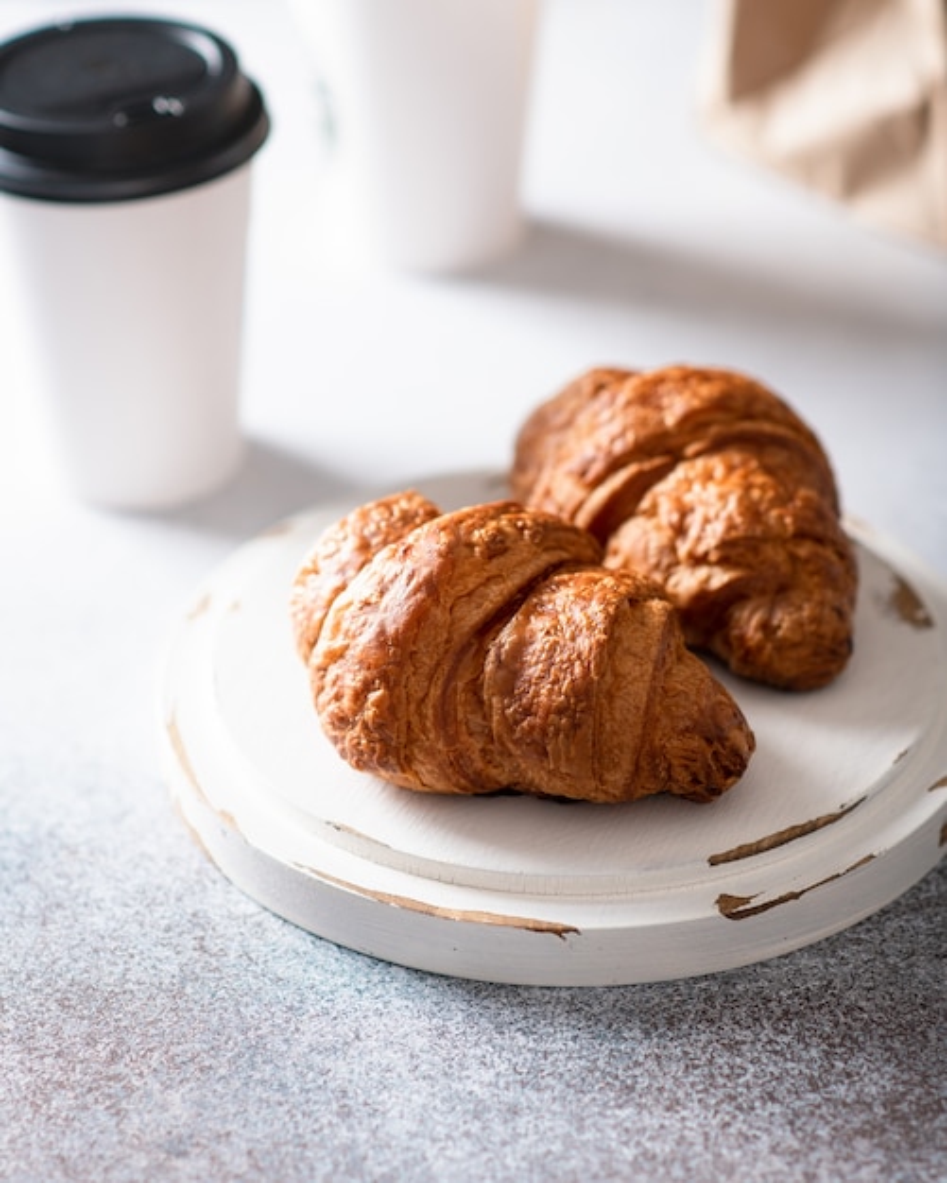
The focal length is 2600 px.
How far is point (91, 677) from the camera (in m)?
0.823
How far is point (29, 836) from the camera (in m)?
0.752
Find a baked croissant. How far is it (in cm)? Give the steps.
Position in the image: (503, 658)
Edges: (295, 582), (749, 749)
Size in pixels = √((749 - 295)² + (749 - 582)²) = 484 px
Real size ≈ 12.8 cm
Distance from the camera = focal length · real size / size in pixels = 2600 · 12.8 / 484 = 68.8 cm
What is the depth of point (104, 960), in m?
0.706
